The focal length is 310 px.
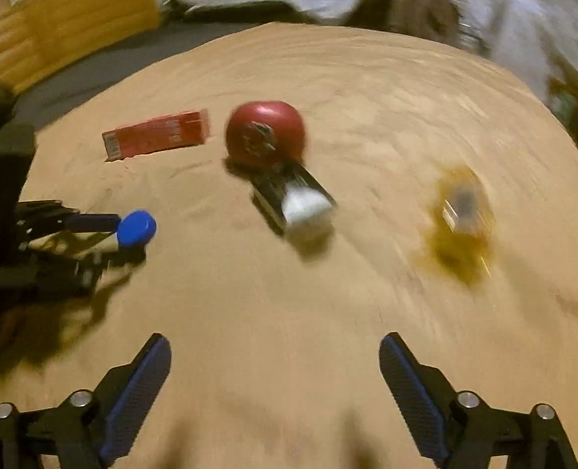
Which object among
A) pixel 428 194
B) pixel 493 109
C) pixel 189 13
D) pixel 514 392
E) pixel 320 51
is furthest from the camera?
pixel 189 13

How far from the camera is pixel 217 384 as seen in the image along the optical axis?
0.156m

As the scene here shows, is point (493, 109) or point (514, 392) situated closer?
point (514, 392)

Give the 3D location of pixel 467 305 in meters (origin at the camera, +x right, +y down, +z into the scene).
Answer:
(0.128, 0.048, 0.185)

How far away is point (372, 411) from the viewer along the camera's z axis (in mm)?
142

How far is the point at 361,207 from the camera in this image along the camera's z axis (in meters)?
0.256

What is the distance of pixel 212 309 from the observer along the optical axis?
190mm

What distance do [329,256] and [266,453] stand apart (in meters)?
0.140

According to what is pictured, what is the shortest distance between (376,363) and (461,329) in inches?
2.62

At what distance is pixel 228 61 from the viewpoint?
637mm

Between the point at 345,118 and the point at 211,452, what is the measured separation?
390mm

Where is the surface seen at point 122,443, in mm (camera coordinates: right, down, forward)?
(-47, 59, 61)

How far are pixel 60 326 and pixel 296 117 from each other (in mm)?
273

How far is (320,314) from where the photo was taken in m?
0.186

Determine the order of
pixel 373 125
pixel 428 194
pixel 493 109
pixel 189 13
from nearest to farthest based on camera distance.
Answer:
pixel 428 194, pixel 373 125, pixel 493 109, pixel 189 13

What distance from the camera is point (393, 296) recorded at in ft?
0.638

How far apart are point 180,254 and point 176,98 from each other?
37.3 cm

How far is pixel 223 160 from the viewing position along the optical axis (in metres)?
0.303

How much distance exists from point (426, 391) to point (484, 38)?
6.534 feet

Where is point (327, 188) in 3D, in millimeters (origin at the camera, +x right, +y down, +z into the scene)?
(35, -42, 273)

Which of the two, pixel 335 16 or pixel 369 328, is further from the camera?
pixel 335 16

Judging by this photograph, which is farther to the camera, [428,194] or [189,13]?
[189,13]

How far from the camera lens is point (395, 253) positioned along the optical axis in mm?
219
